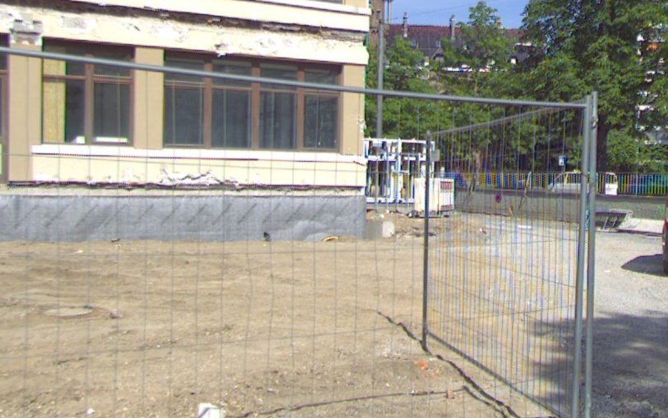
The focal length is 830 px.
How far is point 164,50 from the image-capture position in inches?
893

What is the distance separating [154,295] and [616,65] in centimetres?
2636

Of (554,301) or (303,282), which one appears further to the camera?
(303,282)

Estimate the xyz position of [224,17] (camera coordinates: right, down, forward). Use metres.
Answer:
(-2.93, -5.05, 23.11)

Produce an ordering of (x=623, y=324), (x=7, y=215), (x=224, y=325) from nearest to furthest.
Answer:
(x=224, y=325)
(x=623, y=324)
(x=7, y=215)

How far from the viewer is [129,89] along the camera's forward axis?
22395mm

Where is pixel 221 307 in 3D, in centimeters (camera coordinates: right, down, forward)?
(-124, 107, 962)

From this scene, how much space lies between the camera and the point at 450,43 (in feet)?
141

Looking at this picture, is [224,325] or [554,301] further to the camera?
[554,301]

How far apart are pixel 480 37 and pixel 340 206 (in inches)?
855

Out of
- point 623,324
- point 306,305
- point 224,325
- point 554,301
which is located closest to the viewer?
point 224,325

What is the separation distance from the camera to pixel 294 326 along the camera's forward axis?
8.50 m

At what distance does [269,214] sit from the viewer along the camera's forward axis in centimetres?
2362

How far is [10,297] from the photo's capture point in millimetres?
10126

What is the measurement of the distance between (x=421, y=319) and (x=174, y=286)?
4.23 metres

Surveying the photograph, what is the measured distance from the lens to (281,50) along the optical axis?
928 inches

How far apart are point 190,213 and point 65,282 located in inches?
457

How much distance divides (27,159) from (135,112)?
281 cm

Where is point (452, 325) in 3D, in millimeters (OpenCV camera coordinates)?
(1290, 1212, 8860)

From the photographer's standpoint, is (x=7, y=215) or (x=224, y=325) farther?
(x=7, y=215)

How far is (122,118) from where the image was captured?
22.5 meters

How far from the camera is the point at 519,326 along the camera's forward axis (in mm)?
8771

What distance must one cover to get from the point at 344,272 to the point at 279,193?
11.0 m
